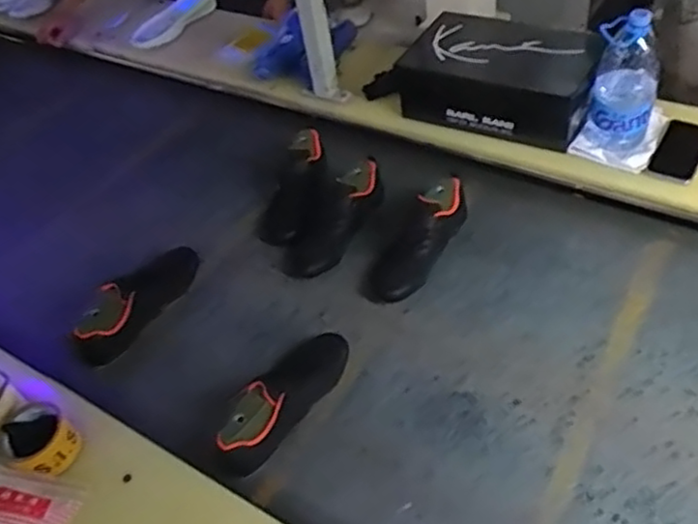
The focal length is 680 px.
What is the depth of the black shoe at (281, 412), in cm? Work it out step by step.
Edge pixels: (341, 335), (221, 465)
True span across the line of sight ≈ 25.5 cm
Span in pixels = √((341 − 221)² + (465 − 335)²) = 177 px
Distance = focal length × true span ÷ span in pixels = 680 × 25.5 ÷ 177 = 98.0 cm
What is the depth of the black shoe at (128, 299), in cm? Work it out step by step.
Edge pixels: (80, 357), (191, 248)
True span across the line of sight ≈ 26.4 cm
Span in pixels = √((191 − 80)² + (357 − 248)²) = 156 px
Distance = focal length × true span ÷ span in pixels = 680 × 26.4 ÷ 156 = 115.1 cm
